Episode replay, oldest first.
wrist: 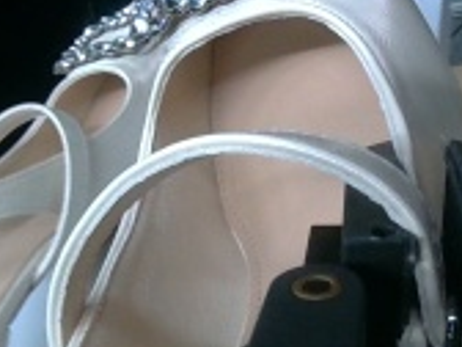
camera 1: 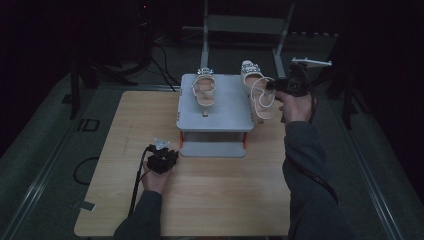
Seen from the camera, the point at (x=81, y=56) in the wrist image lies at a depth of 29.9 cm.
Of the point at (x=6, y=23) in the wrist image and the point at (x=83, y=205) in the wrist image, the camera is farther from the point at (x=6, y=23) in the wrist image.
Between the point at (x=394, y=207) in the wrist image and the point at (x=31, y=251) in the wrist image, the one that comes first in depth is the point at (x=394, y=207) in the wrist image.
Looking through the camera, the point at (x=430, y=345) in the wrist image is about 8.2 cm away.
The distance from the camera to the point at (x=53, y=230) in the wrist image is 25.0 cm.
